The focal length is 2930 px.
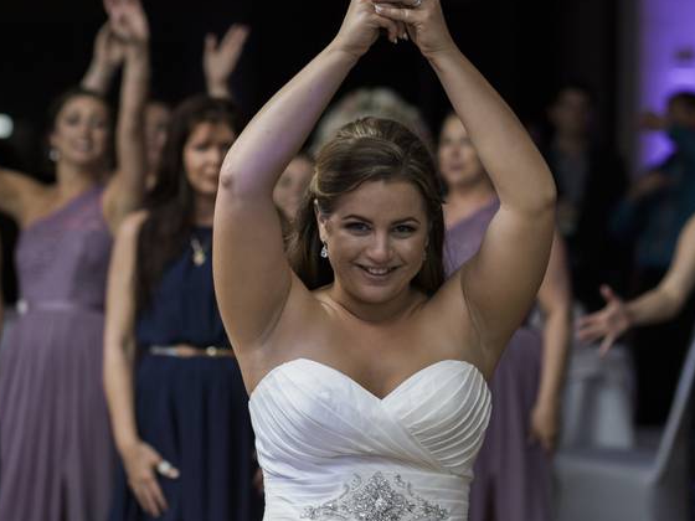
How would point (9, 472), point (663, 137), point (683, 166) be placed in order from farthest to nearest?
point (663, 137)
point (683, 166)
point (9, 472)

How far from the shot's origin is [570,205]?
14.0m

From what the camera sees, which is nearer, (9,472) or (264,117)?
(264,117)

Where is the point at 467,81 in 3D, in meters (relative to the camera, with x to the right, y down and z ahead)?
(0.17, -0.25, 4.08)

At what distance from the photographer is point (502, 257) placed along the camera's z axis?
14.1 ft

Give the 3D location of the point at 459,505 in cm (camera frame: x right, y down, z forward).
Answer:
(17, 36, 431)

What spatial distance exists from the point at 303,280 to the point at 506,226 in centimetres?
42

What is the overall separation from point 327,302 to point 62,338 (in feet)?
14.9

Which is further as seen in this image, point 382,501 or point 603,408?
point 603,408

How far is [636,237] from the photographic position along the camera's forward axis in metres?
14.0

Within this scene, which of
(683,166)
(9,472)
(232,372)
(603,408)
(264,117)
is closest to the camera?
(264,117)

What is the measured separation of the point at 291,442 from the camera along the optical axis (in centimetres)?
415

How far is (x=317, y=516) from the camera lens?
420 cm

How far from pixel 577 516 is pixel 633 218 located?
378 centimetres

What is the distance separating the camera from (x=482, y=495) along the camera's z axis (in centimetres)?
843

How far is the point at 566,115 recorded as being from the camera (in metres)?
14.0

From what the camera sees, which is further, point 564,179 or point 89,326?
point 564,179

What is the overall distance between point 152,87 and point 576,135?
3.35m

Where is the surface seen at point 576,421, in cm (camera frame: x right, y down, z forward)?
(86, 60, 1096)

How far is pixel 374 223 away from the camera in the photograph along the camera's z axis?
4.16m

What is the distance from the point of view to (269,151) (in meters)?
4.02

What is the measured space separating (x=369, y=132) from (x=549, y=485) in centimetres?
441

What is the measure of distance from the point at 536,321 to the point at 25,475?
6.54 feet
